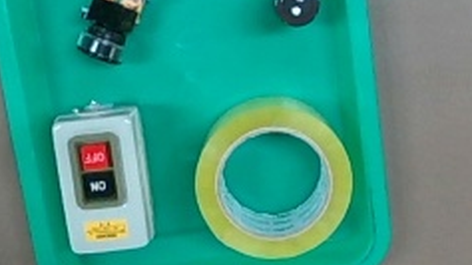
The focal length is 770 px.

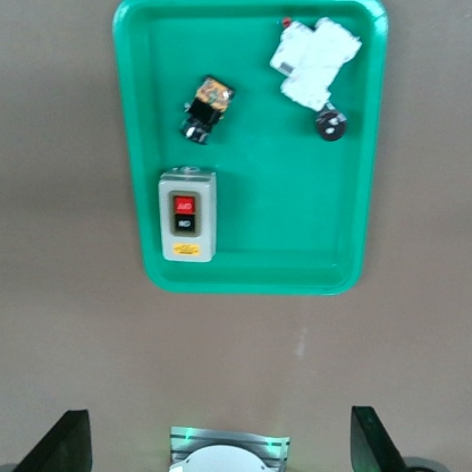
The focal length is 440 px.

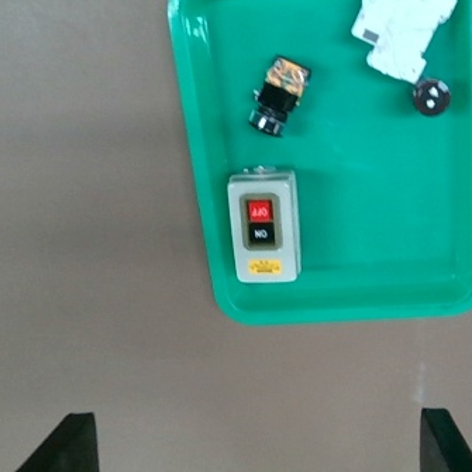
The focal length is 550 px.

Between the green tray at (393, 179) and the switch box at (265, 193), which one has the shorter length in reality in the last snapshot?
The switch box.
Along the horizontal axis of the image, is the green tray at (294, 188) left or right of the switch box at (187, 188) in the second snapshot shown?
Right.
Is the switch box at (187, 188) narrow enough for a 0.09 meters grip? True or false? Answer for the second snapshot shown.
True.
